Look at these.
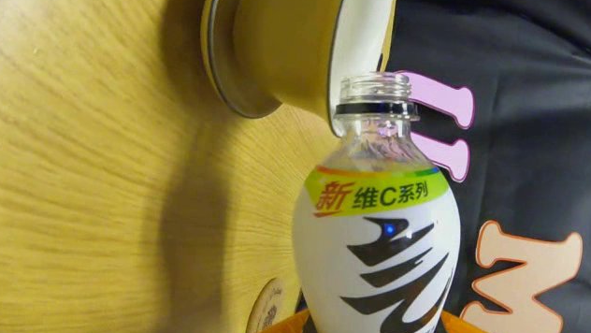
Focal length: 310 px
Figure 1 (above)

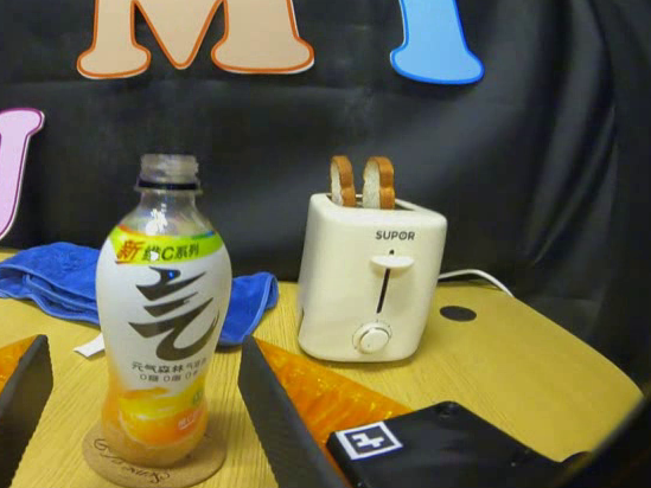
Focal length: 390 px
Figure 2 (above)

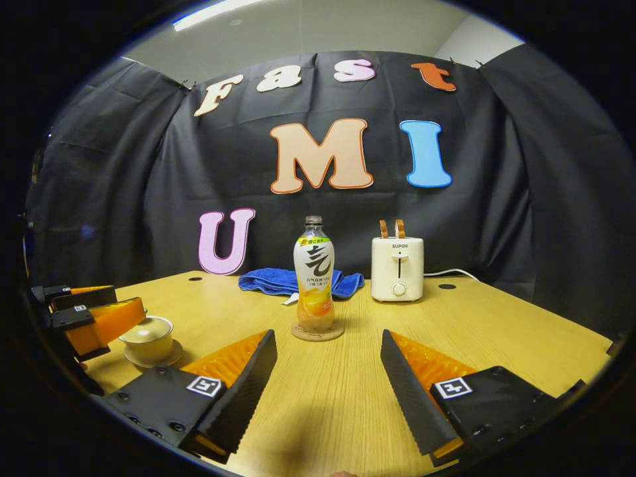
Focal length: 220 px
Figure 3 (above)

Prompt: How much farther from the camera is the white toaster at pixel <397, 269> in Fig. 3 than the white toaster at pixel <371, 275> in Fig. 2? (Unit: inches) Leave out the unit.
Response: 5

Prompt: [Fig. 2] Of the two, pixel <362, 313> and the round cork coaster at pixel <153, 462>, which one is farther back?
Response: pixel <362, 313>

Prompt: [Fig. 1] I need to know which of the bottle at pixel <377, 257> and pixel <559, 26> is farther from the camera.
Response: pixel <559, 26>

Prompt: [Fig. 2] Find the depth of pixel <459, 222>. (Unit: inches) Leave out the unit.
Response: 21

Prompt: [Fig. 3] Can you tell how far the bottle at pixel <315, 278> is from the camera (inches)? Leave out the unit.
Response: 11

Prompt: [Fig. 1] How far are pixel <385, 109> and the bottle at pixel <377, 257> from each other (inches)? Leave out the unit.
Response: 2

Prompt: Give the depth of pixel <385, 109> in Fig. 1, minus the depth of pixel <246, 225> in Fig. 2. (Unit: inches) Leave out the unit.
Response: -16

